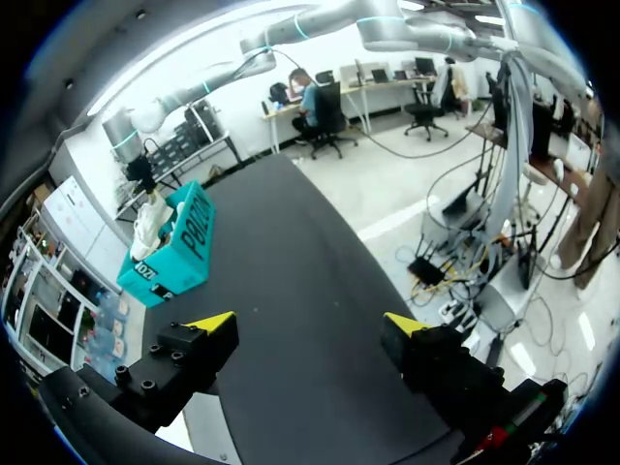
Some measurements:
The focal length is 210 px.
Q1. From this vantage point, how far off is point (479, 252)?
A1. approx. 78 centimeters

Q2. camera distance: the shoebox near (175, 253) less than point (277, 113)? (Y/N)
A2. Y

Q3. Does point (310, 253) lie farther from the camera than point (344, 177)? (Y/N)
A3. N

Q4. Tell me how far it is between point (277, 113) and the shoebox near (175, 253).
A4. approx. 244 centimeters

